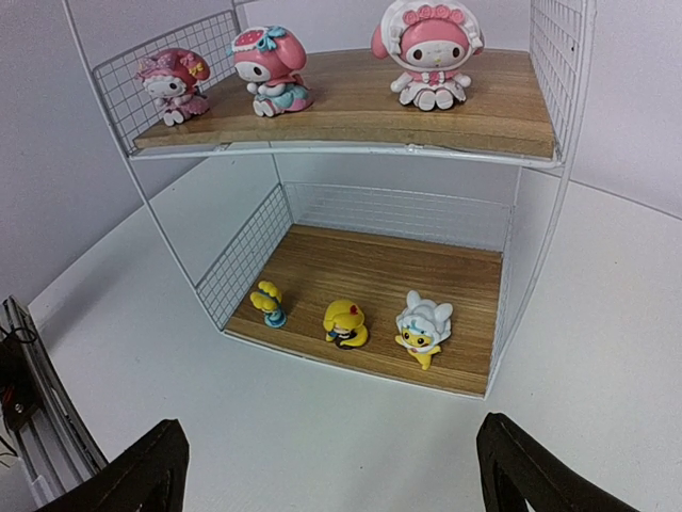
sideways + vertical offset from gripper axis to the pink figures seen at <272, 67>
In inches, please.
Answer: left 1.2 in / up 4.0 in
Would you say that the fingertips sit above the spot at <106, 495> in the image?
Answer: yes
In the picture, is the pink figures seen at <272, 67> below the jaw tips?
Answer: no
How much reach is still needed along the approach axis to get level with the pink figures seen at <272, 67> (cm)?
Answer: 15.1 cm
